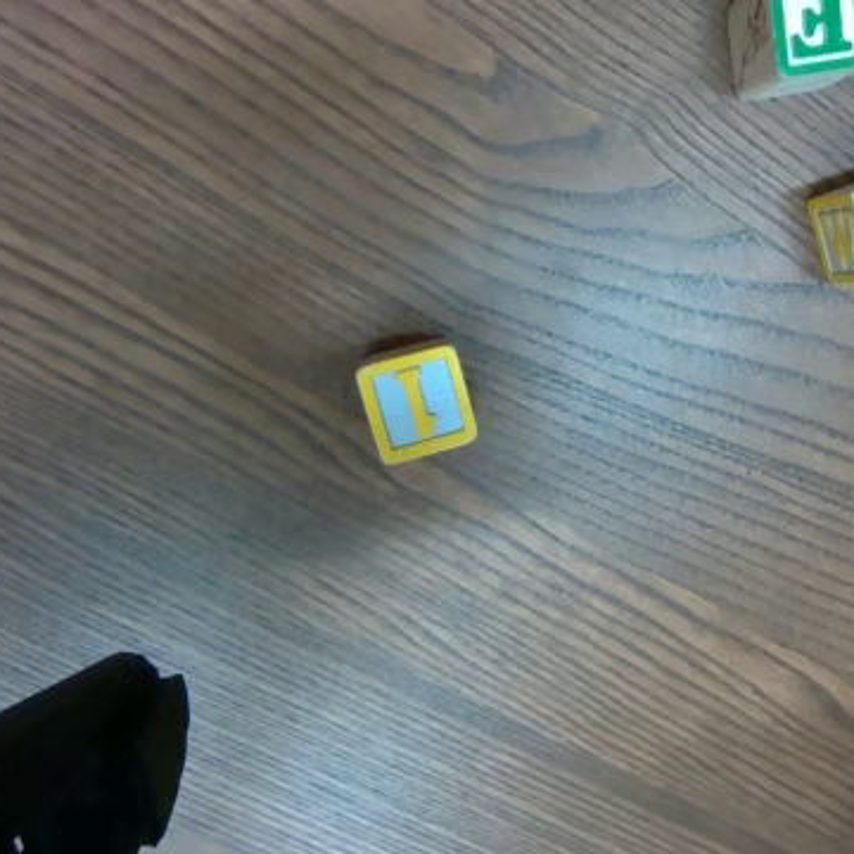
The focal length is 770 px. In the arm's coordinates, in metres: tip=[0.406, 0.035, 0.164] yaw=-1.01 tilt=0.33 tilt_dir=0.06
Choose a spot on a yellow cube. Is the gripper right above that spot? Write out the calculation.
Yellow cube: at (416, 402)
Where the gripper would land: (455, 446)
Offset right in the image ≈ -0.012 m
Offset up in the image ≈ 0.020 m
Image right, in the arm's axes = (cos(yaw), sin(yaw)) = (cos(-1.01), sin(-1.01)) = (0.532, -0.847)
Image up, in the arm's axes = (-sin(yaw), cos(yaw)) = (0.847, 0.532)
Move = offset right · image right + offset up · image up = -0.012 · (0.532, -0.847) + 0.020 · (0.847, 0.532) = (0.011, 0.021) m
Target = tip + move = (0.406, 0.035) + (0.011, 0.021) = (0.417, 0.056) m
Distance to move = √(0.011² + 0.021²) = 0.024 m
Lined up (within 0.02 m)? 0.024 ≥ 0.02, so no
